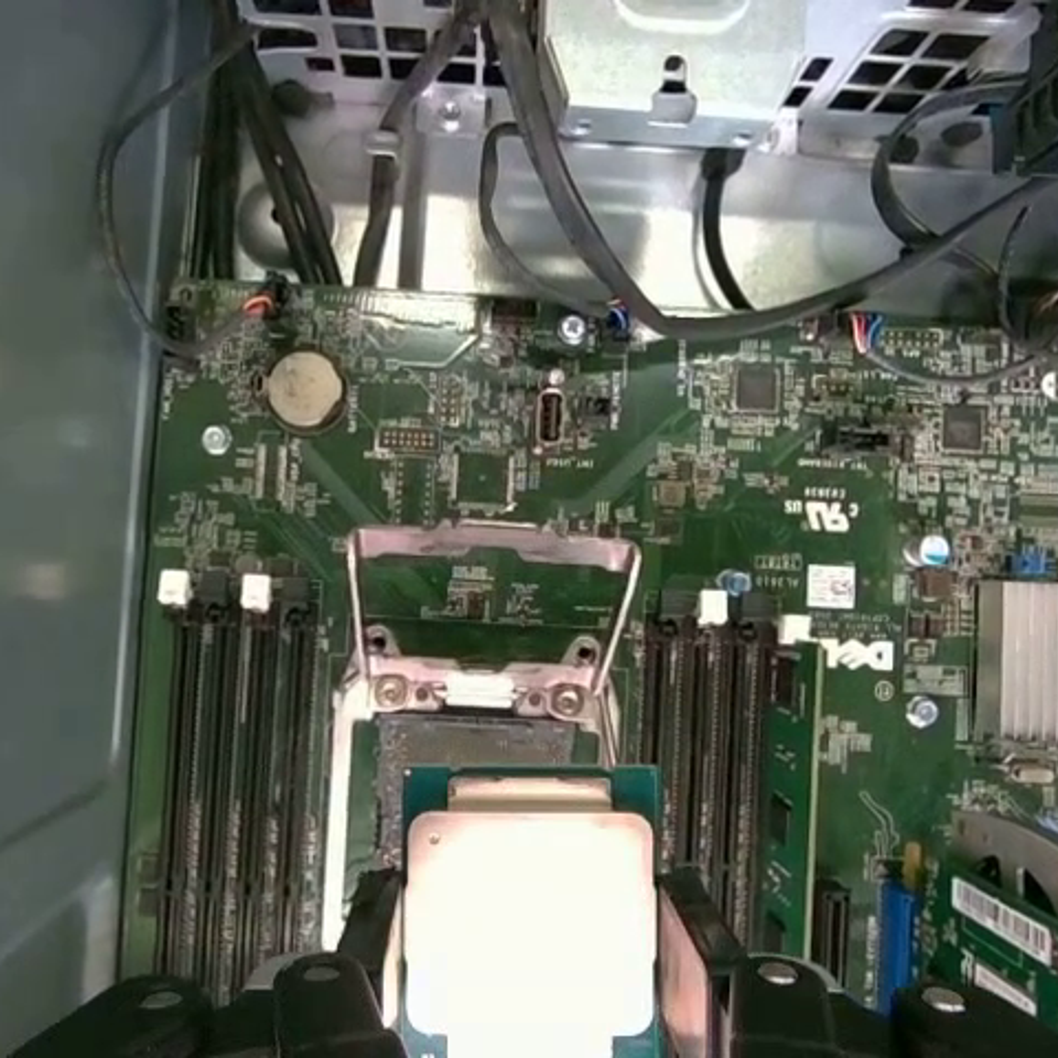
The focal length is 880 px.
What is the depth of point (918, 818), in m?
0.235
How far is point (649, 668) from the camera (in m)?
0.233
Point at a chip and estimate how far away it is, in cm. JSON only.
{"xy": [527, 929], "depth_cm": 14.7}
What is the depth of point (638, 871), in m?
0.148
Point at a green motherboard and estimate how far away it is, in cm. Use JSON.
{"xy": [834, 439], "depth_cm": 23.6}
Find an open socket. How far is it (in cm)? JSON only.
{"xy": [488, 735], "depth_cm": 23.0}
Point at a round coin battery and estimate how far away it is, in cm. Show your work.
Pixel: (305, 389)
Edge pixels: (276, 360), (335, 420)
Span in pixels = sqrt((335 - 276)^2 + (420 - 360)^2) = 84 px
Actual span ≈ 2.2 cm
Depth = focal length * actual span / span in pixels = 880 * 2.2 / 84 = 23.0 cm
